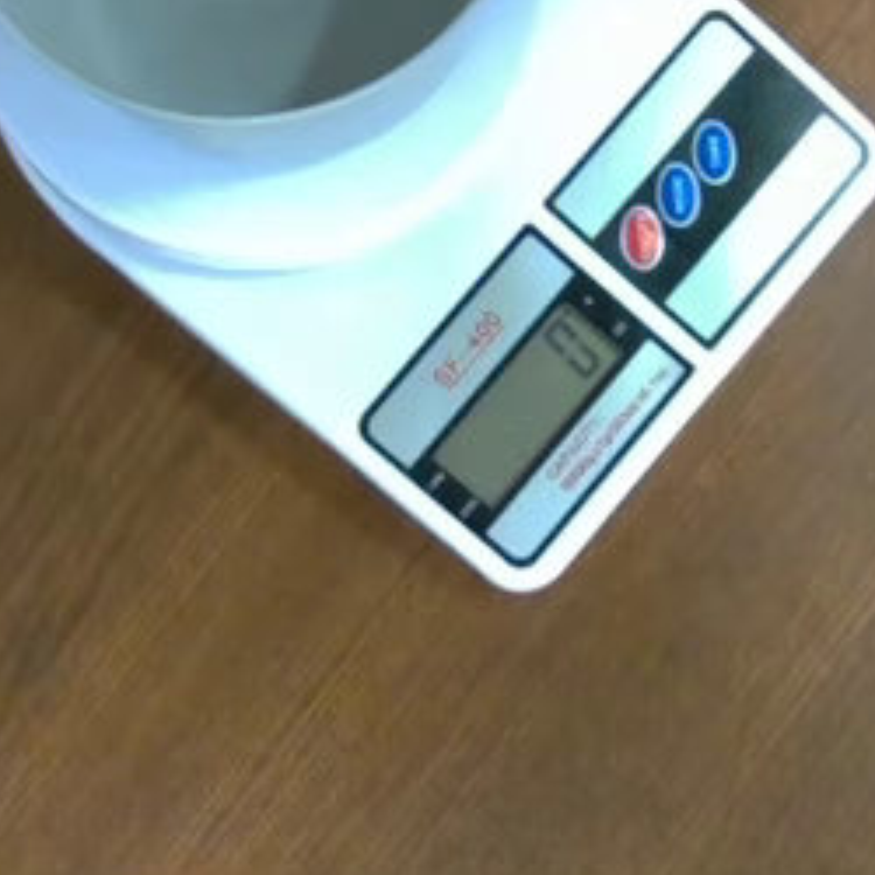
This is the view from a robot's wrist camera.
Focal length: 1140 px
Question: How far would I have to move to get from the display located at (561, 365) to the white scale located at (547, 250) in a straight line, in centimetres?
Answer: about 2.9 centimetres

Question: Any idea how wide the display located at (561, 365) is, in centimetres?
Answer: about 2.1 centimetres

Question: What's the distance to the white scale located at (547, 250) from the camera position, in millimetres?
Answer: about 284 millimetres

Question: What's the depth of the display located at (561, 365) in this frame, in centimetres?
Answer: about 28.5 centimetres

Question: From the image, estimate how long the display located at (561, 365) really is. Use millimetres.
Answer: about 52 millimetres

